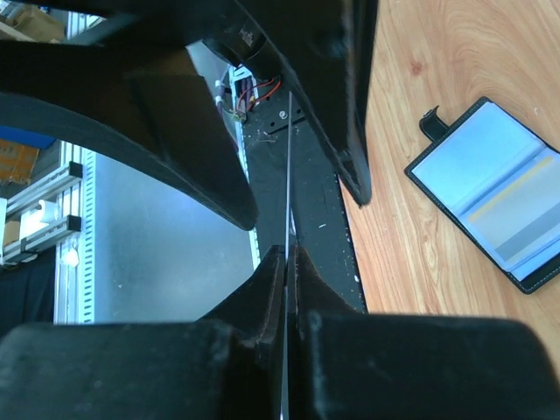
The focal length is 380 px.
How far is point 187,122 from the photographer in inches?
4.77

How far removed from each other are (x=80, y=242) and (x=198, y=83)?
2.195ft

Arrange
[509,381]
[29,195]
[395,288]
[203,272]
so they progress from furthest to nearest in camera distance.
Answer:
[29,195], [203,272], [395,288], [509,381]

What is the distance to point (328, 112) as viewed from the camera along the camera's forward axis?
0.108 metres

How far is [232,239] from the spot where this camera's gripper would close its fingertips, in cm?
35.1

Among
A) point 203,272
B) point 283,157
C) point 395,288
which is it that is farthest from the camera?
point 203,272

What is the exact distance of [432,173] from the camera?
0.364 meters

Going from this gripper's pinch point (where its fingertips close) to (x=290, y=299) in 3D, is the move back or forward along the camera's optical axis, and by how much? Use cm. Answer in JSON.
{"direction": "back", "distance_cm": 5.9}

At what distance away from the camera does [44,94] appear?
0.082 metres

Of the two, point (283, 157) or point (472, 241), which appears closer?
point (472, 241)

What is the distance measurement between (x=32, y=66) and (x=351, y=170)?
0.312 feet

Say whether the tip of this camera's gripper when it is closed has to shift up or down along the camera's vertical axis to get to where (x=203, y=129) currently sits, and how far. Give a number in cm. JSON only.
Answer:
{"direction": "up", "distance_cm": 4.4}

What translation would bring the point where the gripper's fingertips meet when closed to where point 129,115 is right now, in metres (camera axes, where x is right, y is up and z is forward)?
(-0.037, 0.043, -0.048)

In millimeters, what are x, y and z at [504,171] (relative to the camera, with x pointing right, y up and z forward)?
(201, 34, 329)

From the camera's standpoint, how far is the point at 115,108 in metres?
0.098

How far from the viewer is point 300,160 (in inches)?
18.13

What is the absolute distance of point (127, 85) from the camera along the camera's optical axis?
10.0cm

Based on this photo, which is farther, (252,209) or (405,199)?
(405,199)

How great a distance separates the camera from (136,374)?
31 mm

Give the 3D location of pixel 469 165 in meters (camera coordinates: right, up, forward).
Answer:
(0.178, 0.041, 0.347)

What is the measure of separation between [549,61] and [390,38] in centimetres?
16.4

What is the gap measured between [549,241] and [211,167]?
11.82 inches

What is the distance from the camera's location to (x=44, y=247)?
73.5cm

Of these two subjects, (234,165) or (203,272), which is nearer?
(234,165)

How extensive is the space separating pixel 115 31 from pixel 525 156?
0.341 m

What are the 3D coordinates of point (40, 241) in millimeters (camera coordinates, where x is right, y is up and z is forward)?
(-450, -60, 709)

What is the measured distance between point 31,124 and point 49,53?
0.020 m
